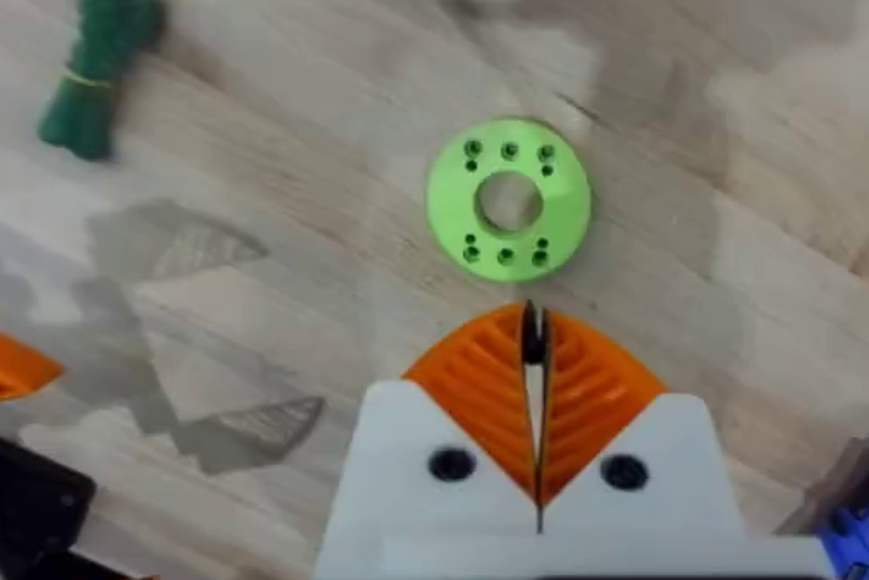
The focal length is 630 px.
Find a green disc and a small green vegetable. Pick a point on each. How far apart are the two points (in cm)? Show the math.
Green disc: pixel (510, 197), depth ≈ 35.8 cm
Small green vegetable: pixel (93, 62), depth ≈ 31.8 cm
Offset across the image ≈ 21.9 cm
Depth offset = 35.8 - 31.8 = 4.0 cm
Total distance = √(offset across the image² + depth offset²) = √(21.9² + 4.0²) = 22.3 cm
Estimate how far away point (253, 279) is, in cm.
38.3
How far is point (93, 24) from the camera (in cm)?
30.7
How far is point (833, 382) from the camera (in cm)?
39.5
